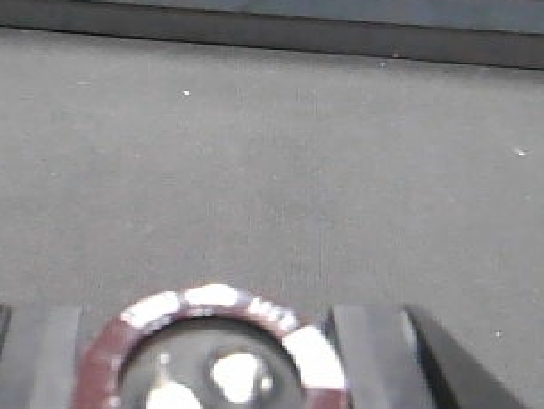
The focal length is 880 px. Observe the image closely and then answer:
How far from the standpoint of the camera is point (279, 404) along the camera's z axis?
0.09 m

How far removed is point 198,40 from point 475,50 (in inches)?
11.06

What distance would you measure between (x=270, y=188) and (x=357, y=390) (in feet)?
1.98

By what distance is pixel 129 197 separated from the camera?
0.68 meters

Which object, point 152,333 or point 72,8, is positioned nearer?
point 152,333

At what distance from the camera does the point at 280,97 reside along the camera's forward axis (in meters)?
0.82

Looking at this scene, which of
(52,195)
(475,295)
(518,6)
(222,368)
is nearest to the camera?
(222,368)

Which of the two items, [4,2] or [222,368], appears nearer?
[222,368]

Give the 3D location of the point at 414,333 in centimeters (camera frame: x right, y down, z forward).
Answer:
(1.6, 1.5, 10.6)

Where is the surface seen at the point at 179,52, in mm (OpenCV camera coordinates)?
(-95, -155, 893)

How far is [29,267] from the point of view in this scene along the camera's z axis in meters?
0.60

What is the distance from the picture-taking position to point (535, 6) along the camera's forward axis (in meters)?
0.87

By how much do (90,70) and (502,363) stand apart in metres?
0.48

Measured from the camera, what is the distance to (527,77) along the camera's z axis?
0.89 metres

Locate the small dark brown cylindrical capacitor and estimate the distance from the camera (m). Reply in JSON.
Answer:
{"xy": [209, 406], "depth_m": 0.091}

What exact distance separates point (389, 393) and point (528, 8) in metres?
0.83

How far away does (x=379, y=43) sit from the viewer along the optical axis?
901 mm

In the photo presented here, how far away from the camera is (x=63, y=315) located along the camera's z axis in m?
0.10
